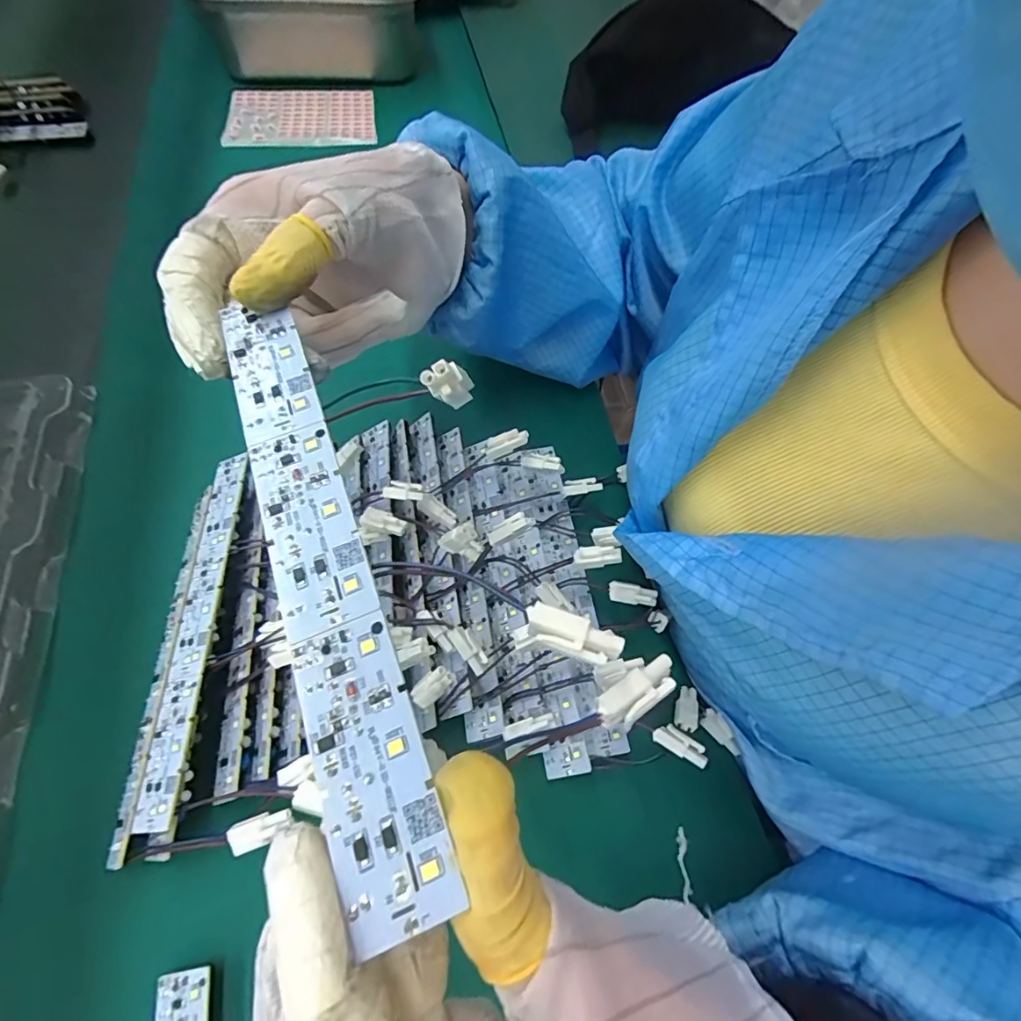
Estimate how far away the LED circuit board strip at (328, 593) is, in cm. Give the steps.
Endpoints: (258, 318), (412, 938)
Physical size ~ 17.1 cm
Size in the image = sqrt((412 - 258)**2 + (938 - 318)**2) = 639 px
Focal length ~ 510 px
Distance from the camera = focal length * physical size / size in the image = 510 * 17.1 / 639 = 13.6 cm
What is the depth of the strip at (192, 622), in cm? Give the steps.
Endpoints: (236, 456), (152, 837)
Physical size ~ 20.2 cm
Size in the image = sqrt((236 - 152)**2 + (837 - 456)**2) = 390 px
Distance from the camera = focal length * physical size / size in the image = 510 * 20.2 / 390 = 26.4 cm
